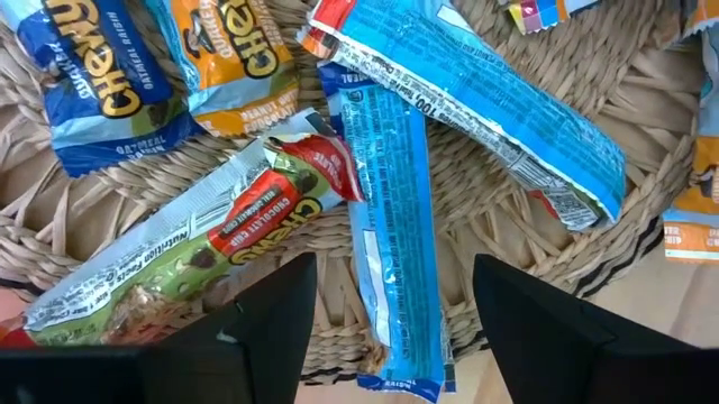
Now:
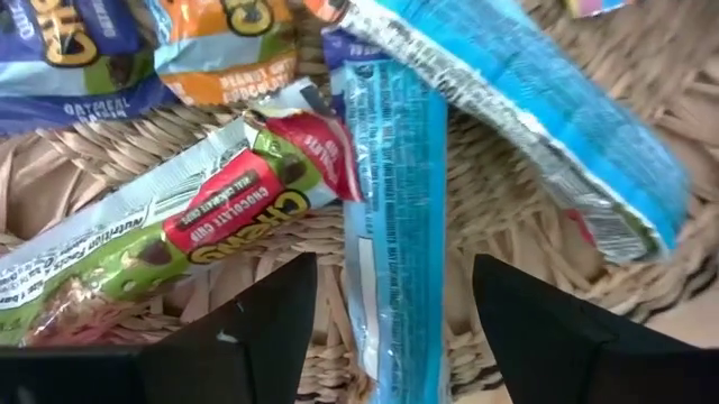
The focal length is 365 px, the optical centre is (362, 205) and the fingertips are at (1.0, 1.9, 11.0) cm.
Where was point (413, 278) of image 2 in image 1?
[411, 259]
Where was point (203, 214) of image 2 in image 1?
[240, 224]
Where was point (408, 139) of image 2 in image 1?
[396, 148]
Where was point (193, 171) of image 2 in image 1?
[223, 189]
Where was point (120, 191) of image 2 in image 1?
[160, 212]
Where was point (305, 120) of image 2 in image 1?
[313, 141]
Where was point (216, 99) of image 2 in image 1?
[238, 130]
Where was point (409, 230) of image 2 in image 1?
[404, 220]
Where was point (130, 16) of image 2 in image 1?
[159, 67]
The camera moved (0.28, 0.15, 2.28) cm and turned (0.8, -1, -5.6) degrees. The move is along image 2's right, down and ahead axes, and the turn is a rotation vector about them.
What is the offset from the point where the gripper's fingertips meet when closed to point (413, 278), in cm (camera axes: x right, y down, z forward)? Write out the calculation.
Match in image 1: (411, 259)
Lens distortion: small
Without the rotation = (411, 259) rotated by (-0.8, 1, 5.6) degrees = (412, 269)
Disparity in y = 269 − 278 = -9 px, too small to triangulate
Depth by eye ≈ 10.1 cm
Right of the camera = (x − centre x) × depth / focal length = (413 − 362) × 10.1 / 365 = 1.4 cm
Down from the camera = (y − centre y) × depth / focal length = (278 − 205) × 10.1 / 365 = 2.0 cm
Offset = (right, down, depth) − fingertips = (1.4, 2.0, 10.1) − (1.0, 1.9, 11.0) = (0.4, 0.1, -0.9) cm
Would the fingertips close on that exact spot? yes
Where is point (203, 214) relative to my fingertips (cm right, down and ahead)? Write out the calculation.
Match in image 1: (240, 224)
Lens distortion: small
Without the rotation = (240, 224) rotated by (-0.8, 1, 5.6) degrees = (245, 217)
Disparity in x = 245 − 203 = 42 px
Pixels from centre = 245 − 362 = -117 px
Depth = (focal length × move right − pixels from centre × move ahead) / disparity = (365 × 0.28 − (-117) × 2.28) / 42 = (102.2 − (-266.76)) / 42 = 368.96 / 42 = 8.8 cm
Right of the camera = (x − centre x) × depth / focal length = (203 − 362) × 8.8 / 365 = -3.8 cm
Down from the camera = (y − centre y) × depth / focal length = (214 − 205) × 8.8 / 365 = 0.2 cm
Offset = (right, down, depth) − fingertips = (-3.8, 0.2, 8.8) − (1.0, 1.9, 11.0) = (-4.8, -1.7, -2.2) cm
Would the fingertips close on that exact spot? no
